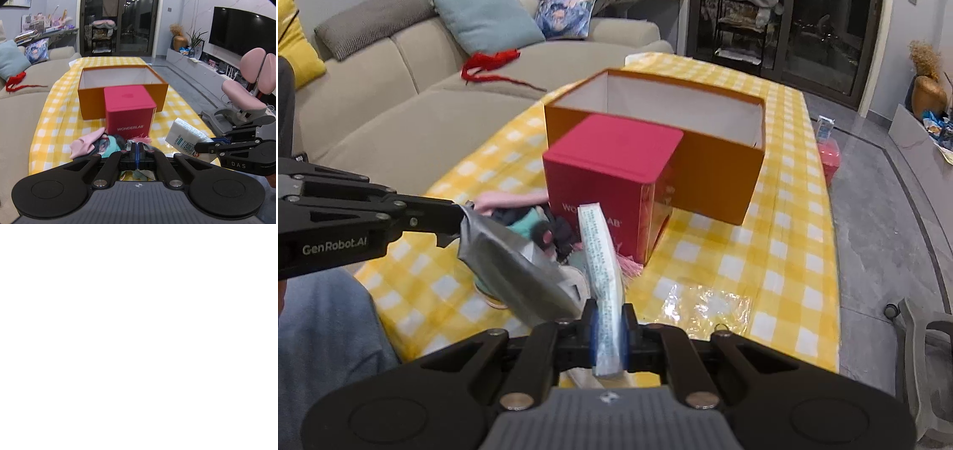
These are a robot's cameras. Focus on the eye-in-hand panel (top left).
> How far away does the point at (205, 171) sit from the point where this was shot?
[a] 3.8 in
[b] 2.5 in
[b]
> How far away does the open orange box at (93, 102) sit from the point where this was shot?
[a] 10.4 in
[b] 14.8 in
[b]
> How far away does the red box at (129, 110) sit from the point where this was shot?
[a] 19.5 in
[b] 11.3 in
[b]
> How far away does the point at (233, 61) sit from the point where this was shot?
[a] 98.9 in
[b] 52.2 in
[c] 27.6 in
[b]
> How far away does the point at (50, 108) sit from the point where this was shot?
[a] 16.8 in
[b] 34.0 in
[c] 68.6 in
[a]
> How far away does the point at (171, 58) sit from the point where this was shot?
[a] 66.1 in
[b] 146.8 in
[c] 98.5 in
[c]
